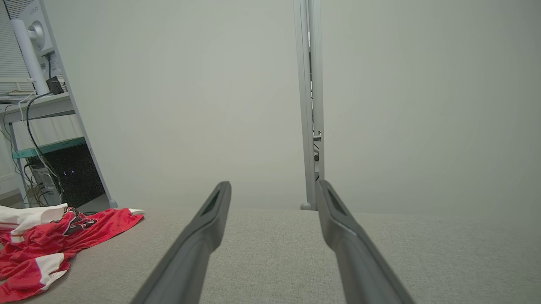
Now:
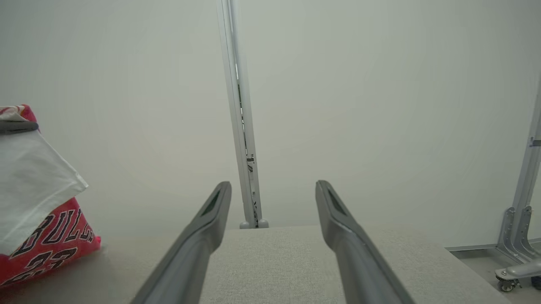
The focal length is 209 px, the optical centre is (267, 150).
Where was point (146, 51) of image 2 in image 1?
[215, 23]
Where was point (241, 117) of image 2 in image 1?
[310, 92]
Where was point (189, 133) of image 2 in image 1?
[254, 109]
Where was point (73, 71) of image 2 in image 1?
[149, 48]
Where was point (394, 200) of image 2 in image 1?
[491, 196]
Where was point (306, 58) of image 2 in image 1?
[393, 18]
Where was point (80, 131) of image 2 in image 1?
[156, 106]
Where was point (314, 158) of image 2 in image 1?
[393, 139]
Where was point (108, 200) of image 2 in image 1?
[180, 171]
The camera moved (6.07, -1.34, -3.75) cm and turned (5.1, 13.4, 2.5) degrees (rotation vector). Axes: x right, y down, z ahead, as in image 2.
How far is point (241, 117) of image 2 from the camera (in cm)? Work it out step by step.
In image 1: (310, 92)
Lens distortion: small
Without the rotation = (310, 92) rotated by (-5.1, -13.4, -2.5) degrees = (258, 112)
Parallax in x = 258 - 241 = 17 px
Pixels from centre = 258 - 267 = -9 px
Depth = (focal length * move right - pixels from centre * move ahead) / parallax = (209 * 6.07 - (-9) * (-3.75)) / 17 = (1268.63 - 33.75) / 17 = 1234.88 / 17 = 72.6 cm
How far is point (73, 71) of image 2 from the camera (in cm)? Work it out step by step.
In image 1: (149, 48)
Lens distortion: too large to triangulate
Depth by eye ≈ 69.5 cm
